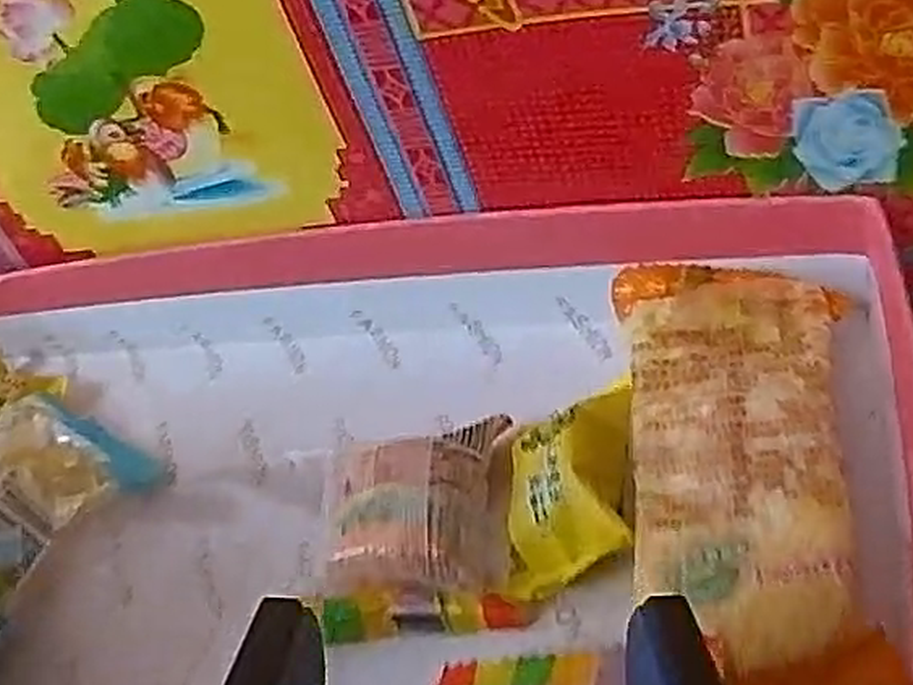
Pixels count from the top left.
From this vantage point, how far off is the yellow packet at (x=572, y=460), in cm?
18.7cm
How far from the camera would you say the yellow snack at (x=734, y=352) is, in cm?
19.5cm
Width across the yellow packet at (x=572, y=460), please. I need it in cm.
2.2cm
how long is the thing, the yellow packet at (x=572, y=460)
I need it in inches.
1.3in
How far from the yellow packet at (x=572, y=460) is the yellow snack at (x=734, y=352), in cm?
4.0cm
